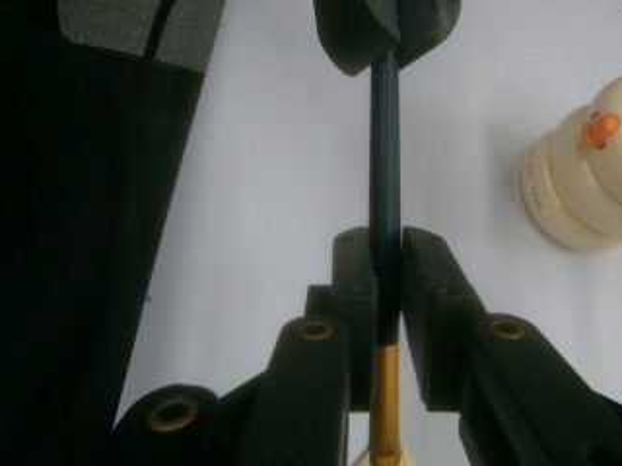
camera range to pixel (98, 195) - 286 mm
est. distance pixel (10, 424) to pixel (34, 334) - 45 mm
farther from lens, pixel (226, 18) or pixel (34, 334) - pixel (226, 18)
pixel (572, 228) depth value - 285 mm
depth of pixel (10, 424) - 231 mm
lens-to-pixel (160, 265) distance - 242 mm
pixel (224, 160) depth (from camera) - 270 mm
